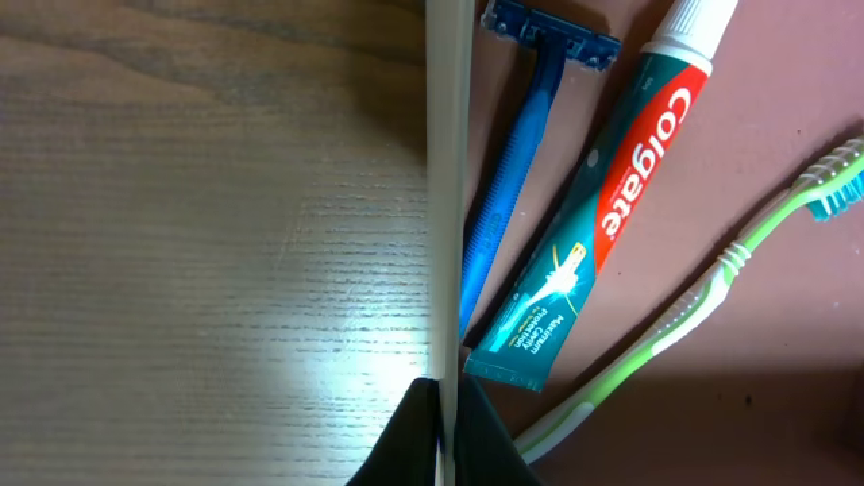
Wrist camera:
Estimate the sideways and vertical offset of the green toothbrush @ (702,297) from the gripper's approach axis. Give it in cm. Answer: 10.4 centimetres to the right; 2.1 centimetres down.
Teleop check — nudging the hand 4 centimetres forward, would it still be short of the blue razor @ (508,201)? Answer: Yes.
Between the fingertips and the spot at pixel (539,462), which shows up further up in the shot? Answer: The fingertips.
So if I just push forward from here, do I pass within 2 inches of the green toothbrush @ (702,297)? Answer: No.
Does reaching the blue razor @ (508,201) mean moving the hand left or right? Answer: Right.
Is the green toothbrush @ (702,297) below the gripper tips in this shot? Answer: No.
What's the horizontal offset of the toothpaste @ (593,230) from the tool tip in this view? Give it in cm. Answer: 5.3 centimetres to the right.
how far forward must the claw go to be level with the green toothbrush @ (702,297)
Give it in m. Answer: 0.073 metres.
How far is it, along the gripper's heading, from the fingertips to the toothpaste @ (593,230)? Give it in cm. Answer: 6.3 centimetres.
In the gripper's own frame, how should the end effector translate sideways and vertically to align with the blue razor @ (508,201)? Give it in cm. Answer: 2.5 centimetres to the right; 2.0 centimetres up.
